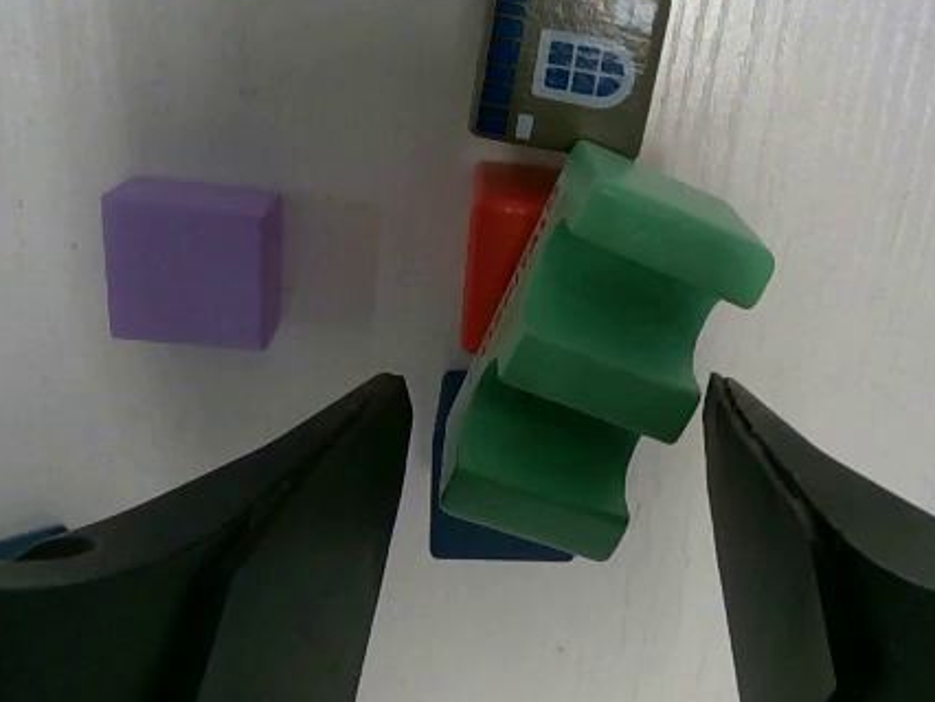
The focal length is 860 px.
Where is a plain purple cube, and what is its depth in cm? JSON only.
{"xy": [192, 248], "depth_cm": 16.2}
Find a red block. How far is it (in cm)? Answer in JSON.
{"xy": [510, 194], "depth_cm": 15.4}
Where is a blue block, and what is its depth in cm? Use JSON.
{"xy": [455, 540], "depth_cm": 17.3}
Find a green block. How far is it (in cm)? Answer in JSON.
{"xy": [582, 369], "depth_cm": 12.8}
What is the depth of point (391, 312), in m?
0.185
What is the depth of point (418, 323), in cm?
18.6
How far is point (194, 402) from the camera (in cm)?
18.8
